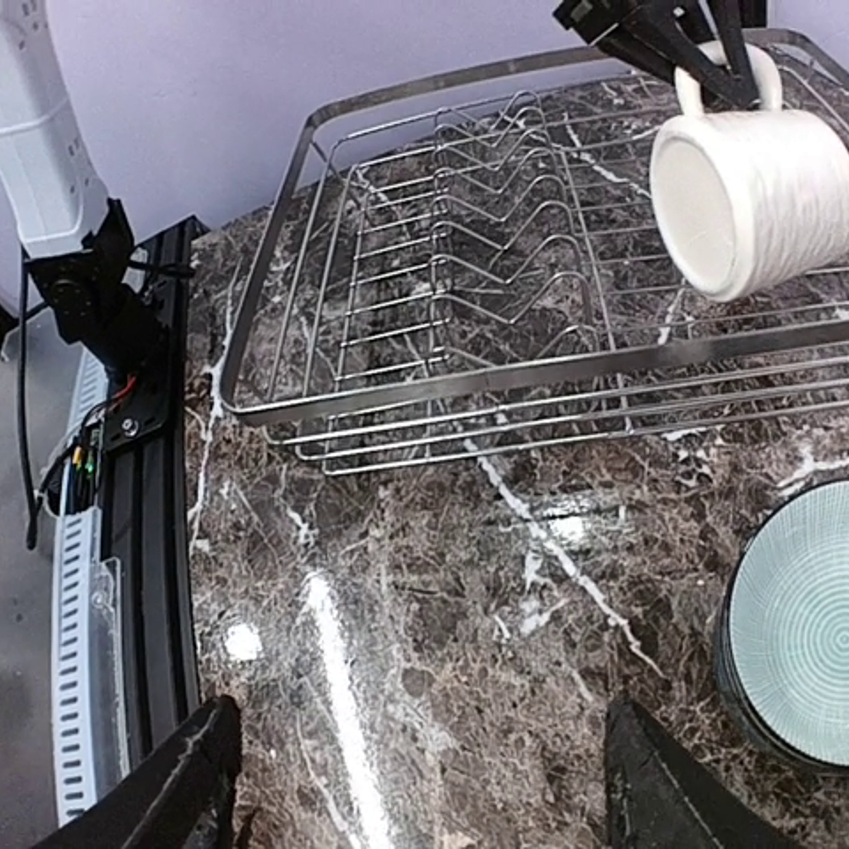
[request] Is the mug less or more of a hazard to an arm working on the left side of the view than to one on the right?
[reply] less
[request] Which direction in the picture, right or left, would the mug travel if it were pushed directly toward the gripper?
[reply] left
